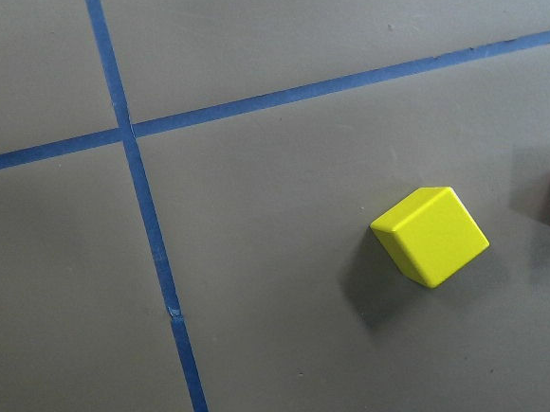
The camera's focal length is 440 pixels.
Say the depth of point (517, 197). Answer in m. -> 0.339
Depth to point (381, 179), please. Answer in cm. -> 32.9
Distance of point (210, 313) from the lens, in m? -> 0.320
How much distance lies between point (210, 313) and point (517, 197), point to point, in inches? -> 9.8
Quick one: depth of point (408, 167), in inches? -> 13.0
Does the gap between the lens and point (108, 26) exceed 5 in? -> yes
